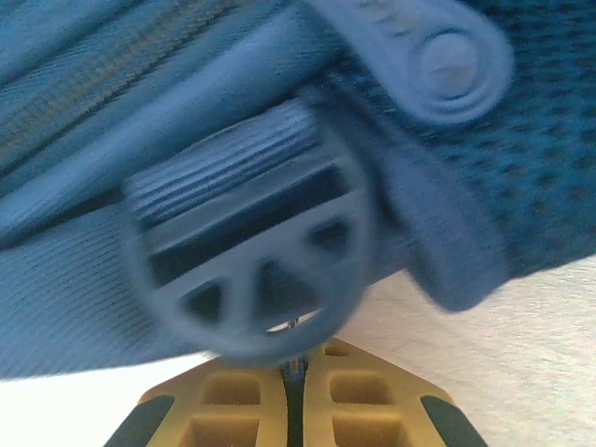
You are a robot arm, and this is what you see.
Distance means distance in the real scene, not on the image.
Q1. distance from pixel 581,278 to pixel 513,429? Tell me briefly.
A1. Approximately 3.9 cm.

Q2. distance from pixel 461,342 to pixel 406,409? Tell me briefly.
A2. Approximately 3.8 cm.

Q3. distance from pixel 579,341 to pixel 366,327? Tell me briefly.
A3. Approximately 4.9 cm.

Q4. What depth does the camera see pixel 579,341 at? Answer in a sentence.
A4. I'd say 8.5 cm.

